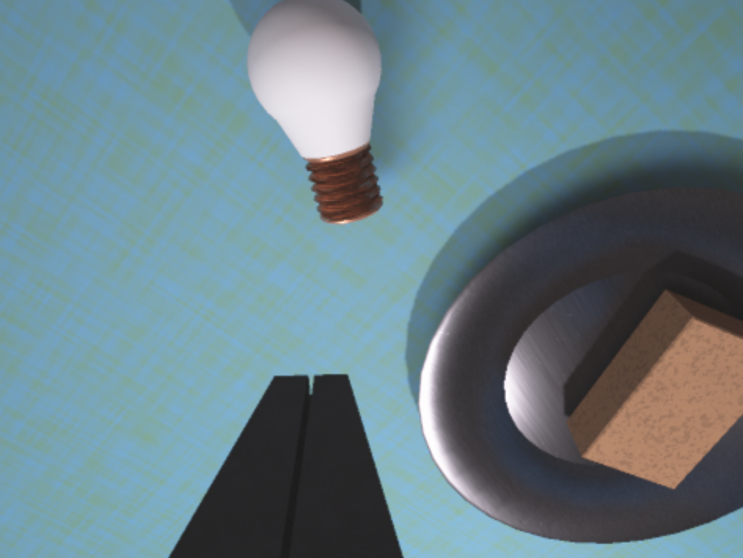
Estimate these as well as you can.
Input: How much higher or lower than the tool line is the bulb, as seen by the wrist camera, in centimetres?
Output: up 3.9
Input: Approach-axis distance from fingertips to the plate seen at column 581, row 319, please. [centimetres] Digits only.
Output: 13.5
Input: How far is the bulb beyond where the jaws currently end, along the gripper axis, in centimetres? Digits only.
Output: 9.7
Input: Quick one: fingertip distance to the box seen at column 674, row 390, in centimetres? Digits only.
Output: 20.0
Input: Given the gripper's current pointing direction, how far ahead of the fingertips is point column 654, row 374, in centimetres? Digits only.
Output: 10.8
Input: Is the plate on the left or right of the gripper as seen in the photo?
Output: right
